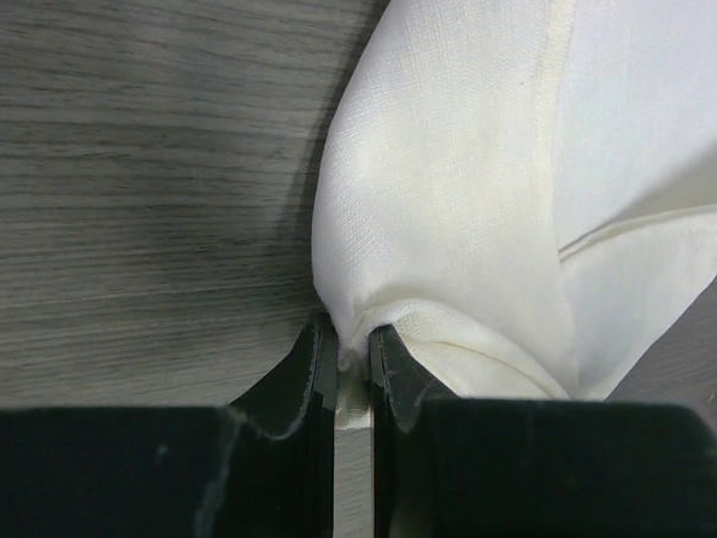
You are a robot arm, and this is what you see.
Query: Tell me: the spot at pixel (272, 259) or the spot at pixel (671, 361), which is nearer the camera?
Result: the spot at pixel (272, 259)
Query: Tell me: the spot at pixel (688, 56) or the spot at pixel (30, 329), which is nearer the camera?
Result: the spot at pixel (30, 329)
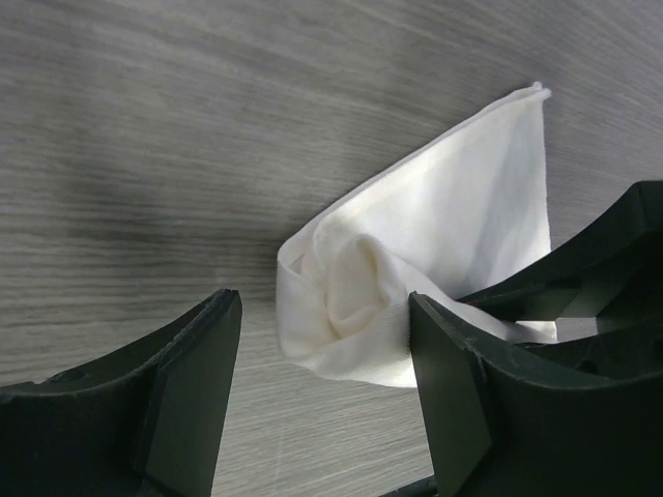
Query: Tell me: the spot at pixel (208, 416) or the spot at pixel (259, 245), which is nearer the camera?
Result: the spot at pixel (208, 416)
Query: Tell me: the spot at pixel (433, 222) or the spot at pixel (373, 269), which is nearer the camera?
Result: the spot at pixel (373, 269)
